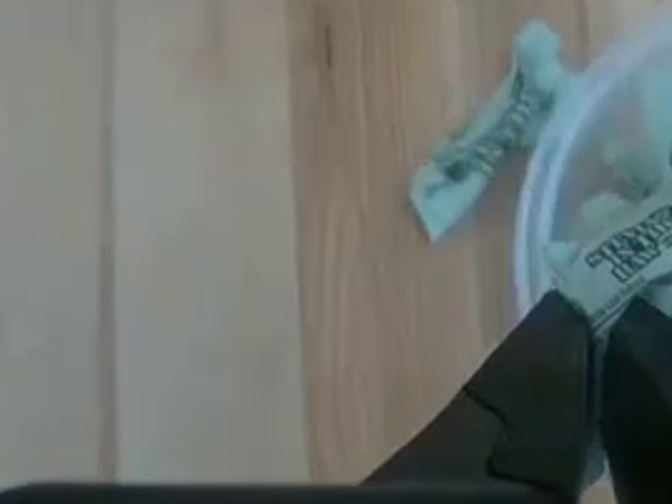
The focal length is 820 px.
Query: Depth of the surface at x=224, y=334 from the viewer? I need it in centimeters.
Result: About 20.7 cm
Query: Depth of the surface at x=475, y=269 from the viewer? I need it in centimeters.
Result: About 20.0 cm
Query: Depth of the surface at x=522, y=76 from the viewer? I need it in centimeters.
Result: About 19.2 cm
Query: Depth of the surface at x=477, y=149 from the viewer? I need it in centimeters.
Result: About 19.3 cm
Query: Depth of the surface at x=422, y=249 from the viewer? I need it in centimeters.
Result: About 20.3 cm
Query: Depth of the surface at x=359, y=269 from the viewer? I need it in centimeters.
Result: About 20.4 cm
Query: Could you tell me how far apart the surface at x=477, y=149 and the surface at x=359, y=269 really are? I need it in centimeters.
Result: About 4.1 cm
